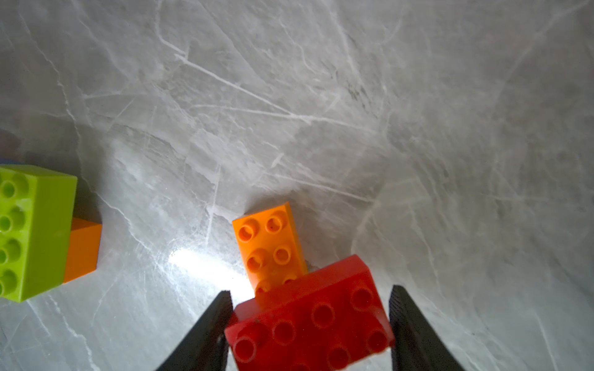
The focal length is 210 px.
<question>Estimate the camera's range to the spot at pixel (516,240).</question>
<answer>Around 4.8 in</answer>
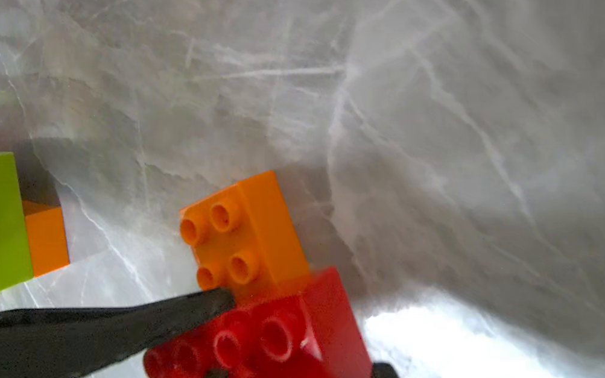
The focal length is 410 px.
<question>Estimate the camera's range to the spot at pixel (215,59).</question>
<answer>Around 5.7 in</answer>
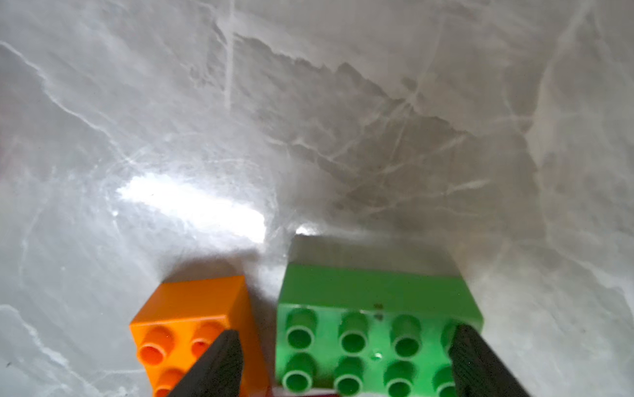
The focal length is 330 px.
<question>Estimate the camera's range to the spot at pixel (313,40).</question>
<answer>Around 3.6 in</answer>
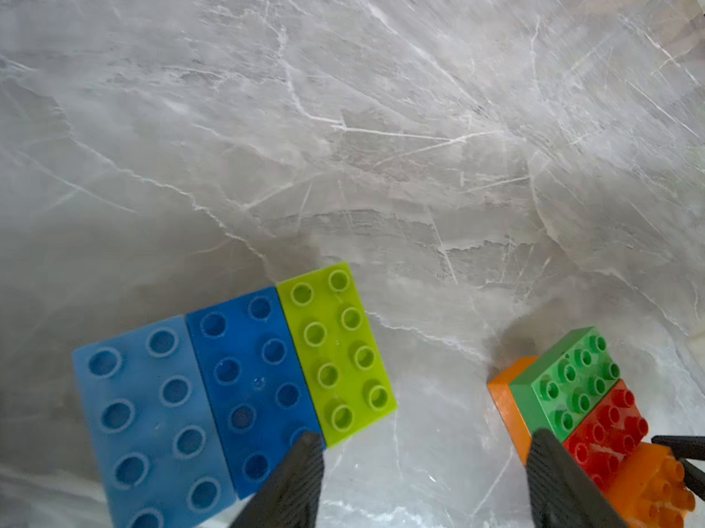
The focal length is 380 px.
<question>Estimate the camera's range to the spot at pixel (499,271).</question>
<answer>Around 9.6 in</answer>
